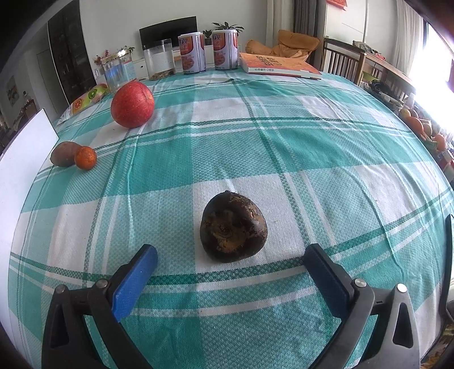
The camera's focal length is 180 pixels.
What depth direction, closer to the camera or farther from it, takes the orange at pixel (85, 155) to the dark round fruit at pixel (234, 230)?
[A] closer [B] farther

A

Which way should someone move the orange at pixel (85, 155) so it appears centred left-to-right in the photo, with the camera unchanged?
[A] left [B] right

B

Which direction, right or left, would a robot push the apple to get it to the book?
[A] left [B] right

B

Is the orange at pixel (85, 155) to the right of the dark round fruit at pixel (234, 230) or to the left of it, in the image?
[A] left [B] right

A

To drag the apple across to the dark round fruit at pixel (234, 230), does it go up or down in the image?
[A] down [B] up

A

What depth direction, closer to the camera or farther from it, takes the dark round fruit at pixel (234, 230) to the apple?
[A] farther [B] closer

A

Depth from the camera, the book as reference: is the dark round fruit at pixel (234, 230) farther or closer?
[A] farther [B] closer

B

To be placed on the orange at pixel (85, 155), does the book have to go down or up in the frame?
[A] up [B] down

B

